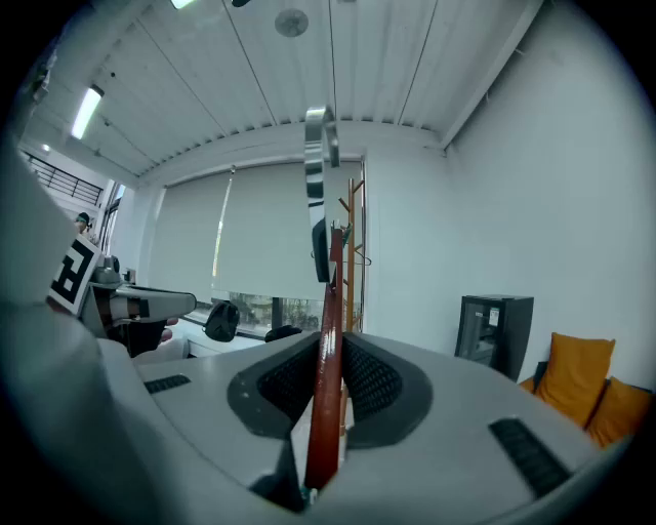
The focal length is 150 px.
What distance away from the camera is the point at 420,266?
4.302 ft

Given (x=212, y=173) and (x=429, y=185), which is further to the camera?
(x=212, y=173)

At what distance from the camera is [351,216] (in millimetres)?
800

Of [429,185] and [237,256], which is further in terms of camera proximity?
[237,256]

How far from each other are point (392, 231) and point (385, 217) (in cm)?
13.9

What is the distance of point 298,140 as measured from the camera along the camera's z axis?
1535 millimetres

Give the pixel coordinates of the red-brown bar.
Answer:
(331, 359)

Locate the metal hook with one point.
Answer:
(320, 154)

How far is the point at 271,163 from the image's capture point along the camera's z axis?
175.8 cm

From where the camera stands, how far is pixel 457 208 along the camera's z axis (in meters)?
1.340

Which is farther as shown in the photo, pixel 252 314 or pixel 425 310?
pixel 252 314

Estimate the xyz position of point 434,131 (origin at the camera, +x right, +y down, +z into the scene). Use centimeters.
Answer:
(127.3, -156.3, 137.2)

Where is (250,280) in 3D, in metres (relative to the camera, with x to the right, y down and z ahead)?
(-0.892, 0.246, 1.600)

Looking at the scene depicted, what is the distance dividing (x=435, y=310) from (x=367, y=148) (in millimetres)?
1826

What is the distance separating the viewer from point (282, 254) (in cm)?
160.5

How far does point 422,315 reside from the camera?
125.7cm

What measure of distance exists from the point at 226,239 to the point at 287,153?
1303 mm

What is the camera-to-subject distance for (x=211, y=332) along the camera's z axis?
138.0 cm

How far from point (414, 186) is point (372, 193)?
18.68 inches
